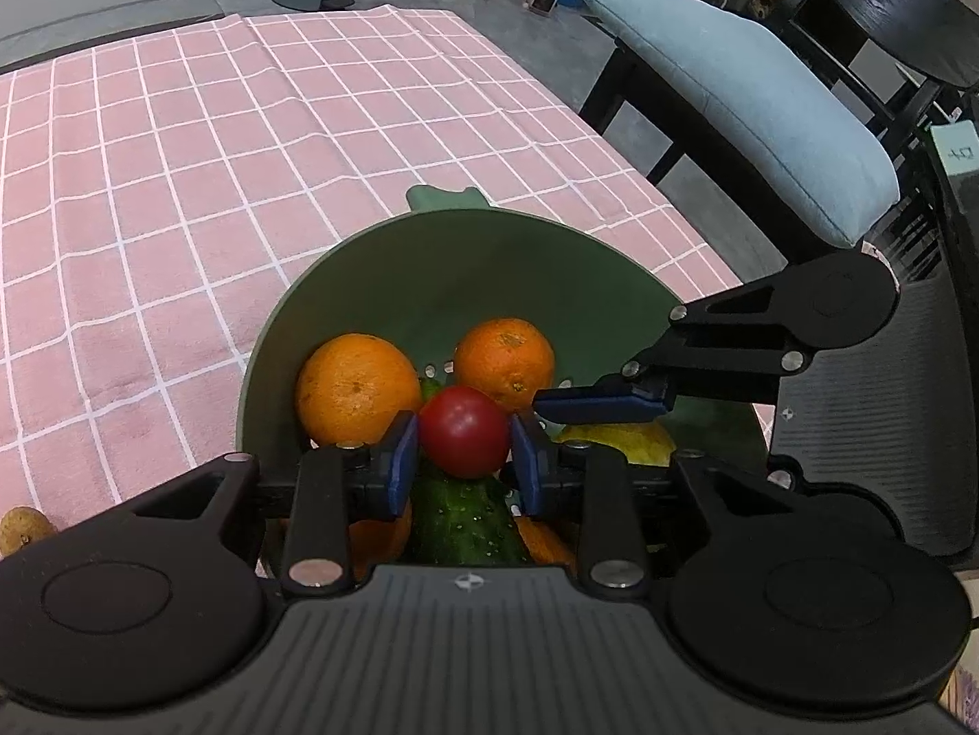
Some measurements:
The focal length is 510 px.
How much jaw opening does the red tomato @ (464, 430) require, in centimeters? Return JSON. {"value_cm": 3.1}
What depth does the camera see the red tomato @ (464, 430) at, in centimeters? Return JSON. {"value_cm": 15.6}
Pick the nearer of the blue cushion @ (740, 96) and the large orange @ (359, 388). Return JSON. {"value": "large orange"}
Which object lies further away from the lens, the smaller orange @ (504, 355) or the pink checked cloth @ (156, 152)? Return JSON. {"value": "pink checked cloth"}
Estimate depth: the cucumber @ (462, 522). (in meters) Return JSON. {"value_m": 0.143}
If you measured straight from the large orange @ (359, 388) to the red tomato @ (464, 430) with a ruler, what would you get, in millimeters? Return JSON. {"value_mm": 37}
